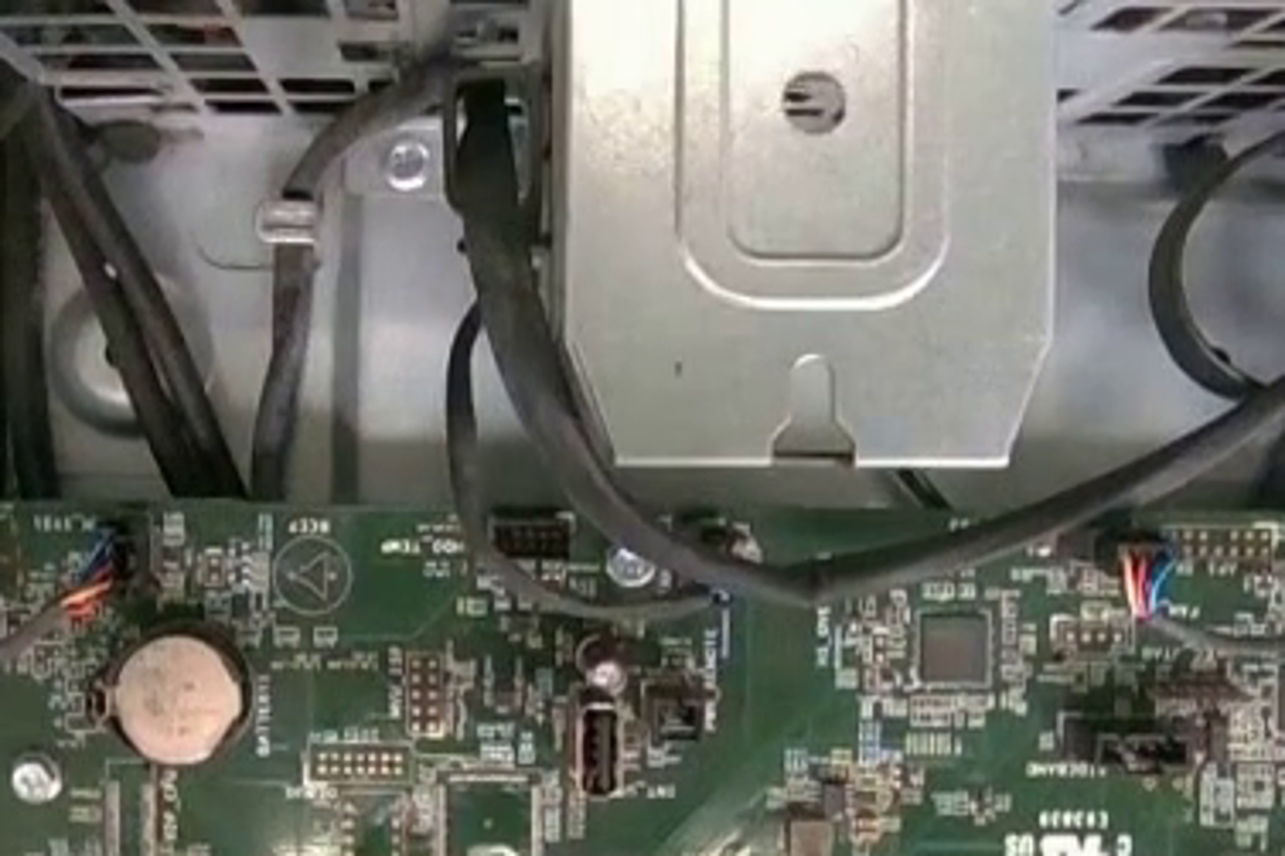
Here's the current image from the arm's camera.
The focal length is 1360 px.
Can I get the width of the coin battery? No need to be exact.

About 21 mm

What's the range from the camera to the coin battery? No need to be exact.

About 209 mm

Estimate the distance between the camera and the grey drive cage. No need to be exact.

About 132 mm

